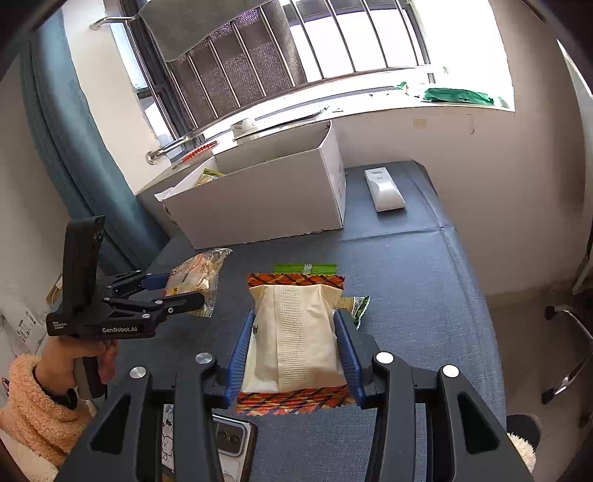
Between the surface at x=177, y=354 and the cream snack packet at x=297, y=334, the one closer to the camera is the cream snack packet at x=297, y=334.
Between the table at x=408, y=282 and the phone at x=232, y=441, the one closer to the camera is the phone.
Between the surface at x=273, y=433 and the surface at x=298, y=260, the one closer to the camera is the surface at x=273, y=433.
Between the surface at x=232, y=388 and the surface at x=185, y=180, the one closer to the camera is the surface at x=232, y=388.
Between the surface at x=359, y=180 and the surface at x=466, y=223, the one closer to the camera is the surface at x=359, y=180.
